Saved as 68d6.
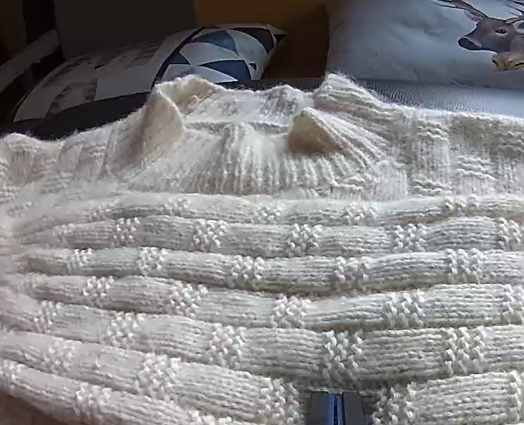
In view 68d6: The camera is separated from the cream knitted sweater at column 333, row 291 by 138 millimetres.
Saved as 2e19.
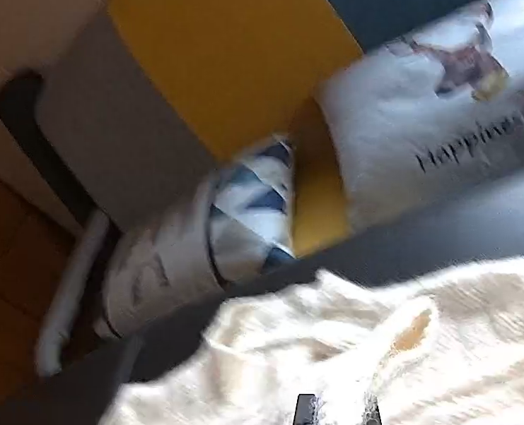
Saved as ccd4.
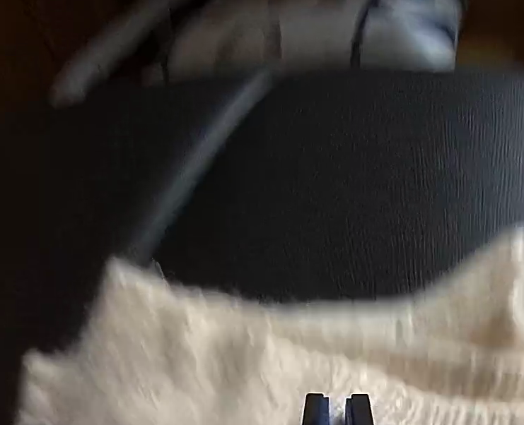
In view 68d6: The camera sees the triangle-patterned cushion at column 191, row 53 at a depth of 654 millimetres.
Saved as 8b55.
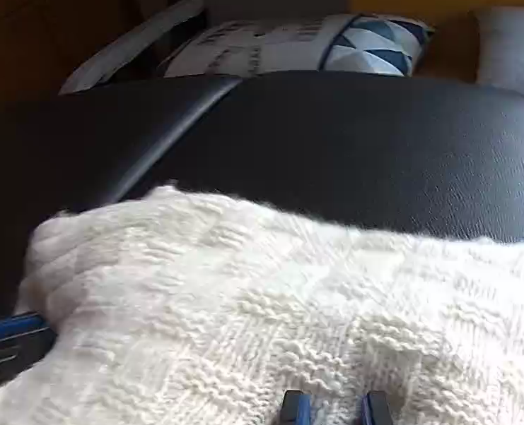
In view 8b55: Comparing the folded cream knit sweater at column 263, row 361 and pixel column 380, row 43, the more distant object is pixel column 380, row 43.
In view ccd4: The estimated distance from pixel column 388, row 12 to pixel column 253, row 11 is 273 millimetres.
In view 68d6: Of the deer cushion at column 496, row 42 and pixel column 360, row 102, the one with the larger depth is the deer cushion at column 496, row 42.
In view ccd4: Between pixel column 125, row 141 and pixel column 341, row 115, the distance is 218 millimetres.
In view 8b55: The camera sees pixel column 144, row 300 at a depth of 158 millimetres.
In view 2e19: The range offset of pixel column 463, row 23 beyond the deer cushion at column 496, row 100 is 77 millimetres.
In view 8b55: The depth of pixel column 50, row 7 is 1167 millimetres.
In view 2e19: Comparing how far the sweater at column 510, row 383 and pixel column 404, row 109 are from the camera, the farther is pixel column 404, row 109.
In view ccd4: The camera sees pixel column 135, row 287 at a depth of 202 millimetres.
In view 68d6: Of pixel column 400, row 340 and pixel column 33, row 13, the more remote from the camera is pixel column 33, row 13.
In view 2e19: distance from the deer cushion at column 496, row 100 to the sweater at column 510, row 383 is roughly 449 millimetres
